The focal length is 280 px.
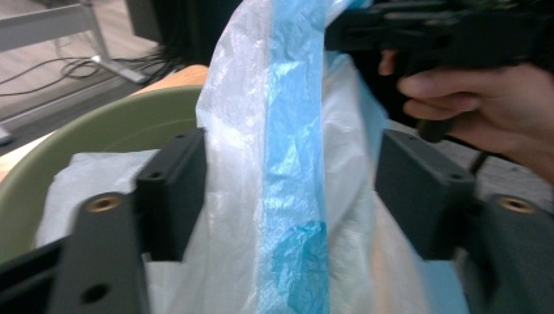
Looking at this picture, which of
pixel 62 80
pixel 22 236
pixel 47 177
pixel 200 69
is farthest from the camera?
pixel 62 80

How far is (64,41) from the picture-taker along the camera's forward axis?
2.13 meters

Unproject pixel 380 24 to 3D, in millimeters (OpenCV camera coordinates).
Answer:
(62, -78, 167)

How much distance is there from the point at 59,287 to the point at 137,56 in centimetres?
237.4

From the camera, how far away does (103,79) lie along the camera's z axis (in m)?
1.80

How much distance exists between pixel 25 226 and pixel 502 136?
32.5 cm

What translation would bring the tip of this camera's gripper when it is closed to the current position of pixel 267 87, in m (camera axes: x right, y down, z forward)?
(-0.009, -0.029, 0.028)

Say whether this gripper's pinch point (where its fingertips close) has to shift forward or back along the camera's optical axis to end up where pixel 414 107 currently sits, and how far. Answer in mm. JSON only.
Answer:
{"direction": "forward", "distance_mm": 108}

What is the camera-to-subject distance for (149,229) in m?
0.07

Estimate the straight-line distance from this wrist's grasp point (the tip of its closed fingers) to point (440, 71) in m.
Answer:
0.13

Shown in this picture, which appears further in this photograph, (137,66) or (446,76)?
(137,66)

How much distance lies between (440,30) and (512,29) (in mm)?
38

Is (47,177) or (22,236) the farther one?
(47,177)

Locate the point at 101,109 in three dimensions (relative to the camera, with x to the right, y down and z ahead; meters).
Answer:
(-0.133, -0.036, 0.213)

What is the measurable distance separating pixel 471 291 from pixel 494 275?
0.01 meters

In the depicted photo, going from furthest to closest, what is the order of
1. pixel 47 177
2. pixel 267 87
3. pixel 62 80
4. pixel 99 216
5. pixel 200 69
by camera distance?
1. pixel 62 80
2. pixel 200 69
3. pixel 47 177
4. pixel 267 87
5. pixel 99 216

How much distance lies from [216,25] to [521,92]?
1.61 m

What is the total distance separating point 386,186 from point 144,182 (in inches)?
3.16

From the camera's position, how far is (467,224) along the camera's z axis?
0.07m

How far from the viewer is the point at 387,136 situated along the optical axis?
103 millimetres

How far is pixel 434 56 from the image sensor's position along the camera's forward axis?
0.553ft

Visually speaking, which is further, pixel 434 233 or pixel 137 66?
pixel 137 66

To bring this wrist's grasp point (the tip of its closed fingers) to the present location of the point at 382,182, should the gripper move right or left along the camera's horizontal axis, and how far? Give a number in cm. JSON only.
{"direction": "right", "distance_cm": 3.5}

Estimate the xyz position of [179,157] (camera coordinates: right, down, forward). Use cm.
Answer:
(-2.8, 0.0, 8.2)

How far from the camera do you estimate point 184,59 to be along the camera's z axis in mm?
1946

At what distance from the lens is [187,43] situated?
1.83 metres

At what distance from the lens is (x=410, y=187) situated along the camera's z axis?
88 millimetres
